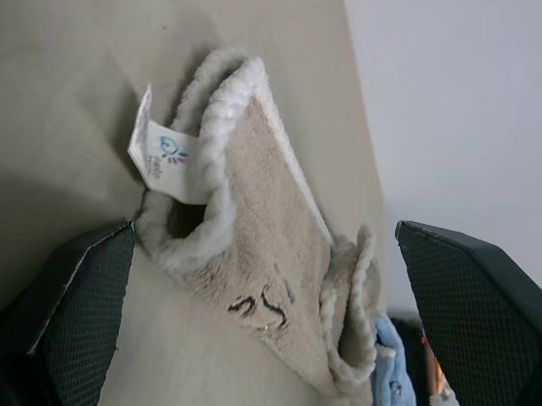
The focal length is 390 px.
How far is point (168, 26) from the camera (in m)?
0.12
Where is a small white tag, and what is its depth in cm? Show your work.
Location: (162, 152)
Opposite edges: (135, 121), (205, 199)
Apparent size = √((205 - 135)² + (199 - 121)²) = 105 px
True size ≈ 2.8 cm
Distance from the camera = focal length × true size / apparent size = 390 × 2.8 / 105 = 10.4 cm
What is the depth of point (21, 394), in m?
0.06
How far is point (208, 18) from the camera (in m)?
0.15
